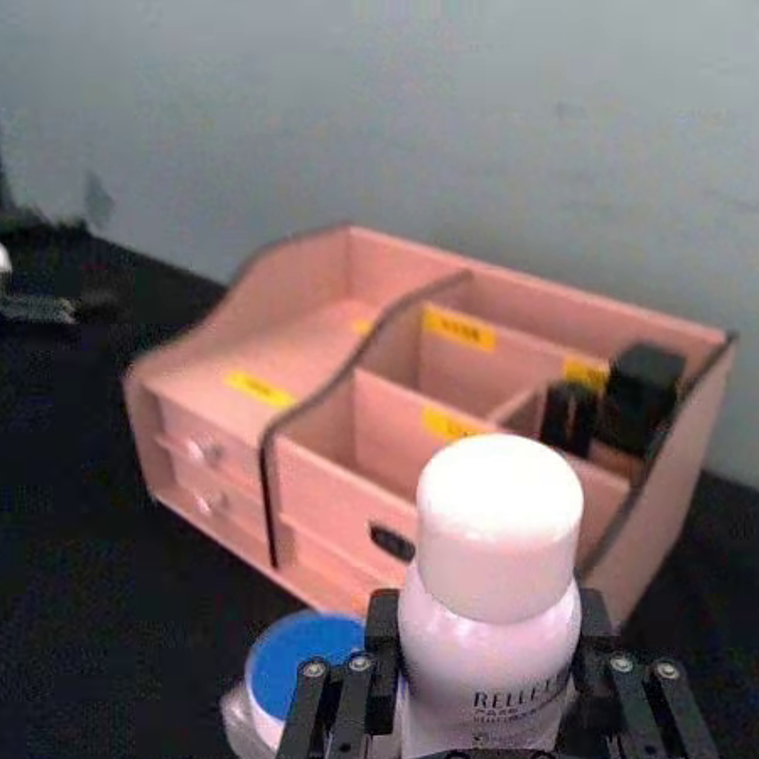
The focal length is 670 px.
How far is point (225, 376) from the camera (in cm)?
38.6
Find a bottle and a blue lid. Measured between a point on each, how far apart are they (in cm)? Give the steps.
Bottle: pixel (489, 614), depth ≈ 13.1 cm
Blue lid: pixel (302, 636), depth ≈ 26.7 cm
Gap in the image plane ≈ 8.6 cm
Depth gap = 26.7 - 13.1 = 13.6 cm
Distance = sqrt(gap in the image plane^2 + depth gap^2) = sqrt(8.6^2 + 13.6^2) = 16.1 cm
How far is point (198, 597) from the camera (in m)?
0.35
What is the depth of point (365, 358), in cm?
36.0
